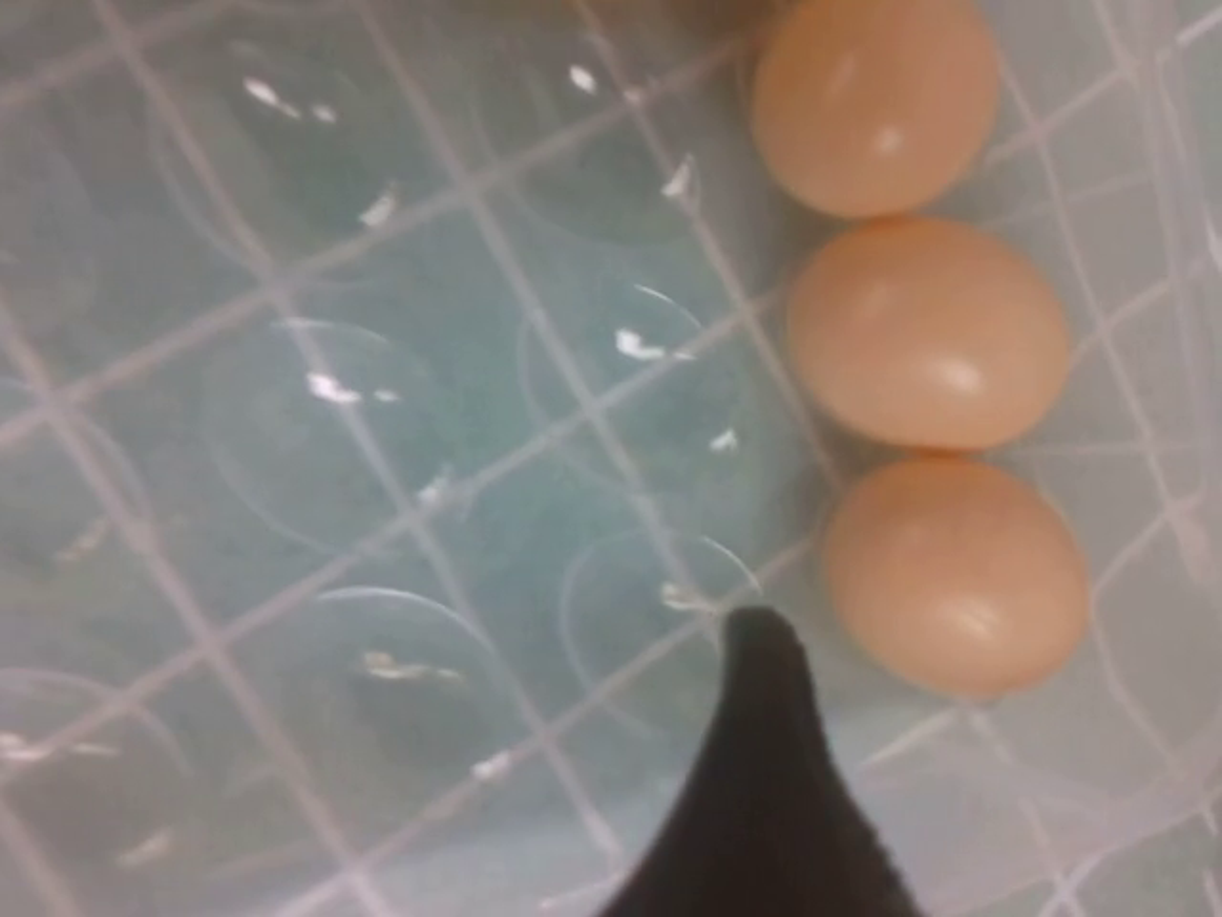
[request] To grasp the smooth tan-orange egg @ [957, 572], what opening width is needed? Answer in cm. Roughly is fine.
[reply] 5
